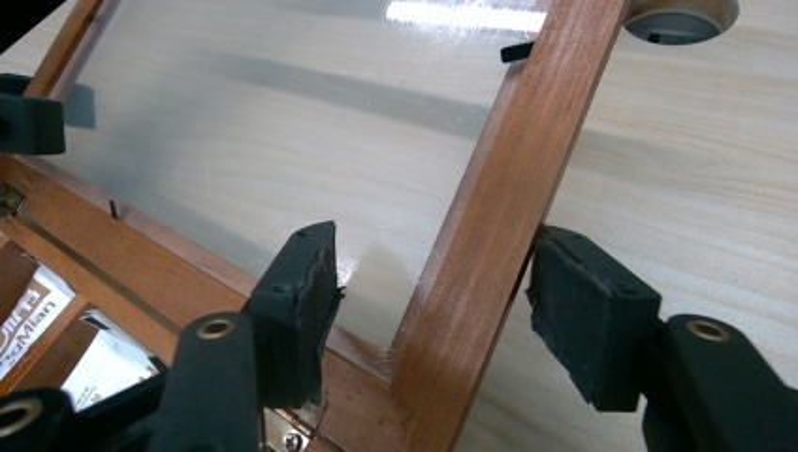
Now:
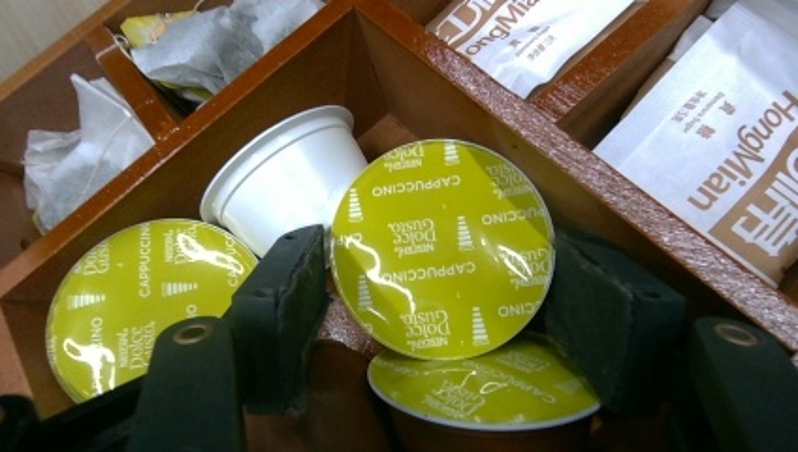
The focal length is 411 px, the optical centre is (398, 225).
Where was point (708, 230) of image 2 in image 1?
out of view
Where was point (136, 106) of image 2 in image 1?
out of view
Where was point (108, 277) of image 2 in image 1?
out of view
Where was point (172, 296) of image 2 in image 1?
out of view
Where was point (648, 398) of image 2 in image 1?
on the gripper
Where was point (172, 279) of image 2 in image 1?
out of view
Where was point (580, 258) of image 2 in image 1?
on the gripper
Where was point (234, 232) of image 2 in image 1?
out of view
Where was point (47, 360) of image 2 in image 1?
out of view
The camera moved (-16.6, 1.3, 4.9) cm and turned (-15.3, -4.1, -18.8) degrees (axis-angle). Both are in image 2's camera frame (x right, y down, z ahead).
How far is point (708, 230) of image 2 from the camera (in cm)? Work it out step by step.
Match in image 1: out of view, so can't triangulate
Estimated depth ≈ 8.6 cm
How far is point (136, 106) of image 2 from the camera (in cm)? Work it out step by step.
Match in image 1: out of view, so can't triangulate
Estimated depth ≈ 11.5 cm
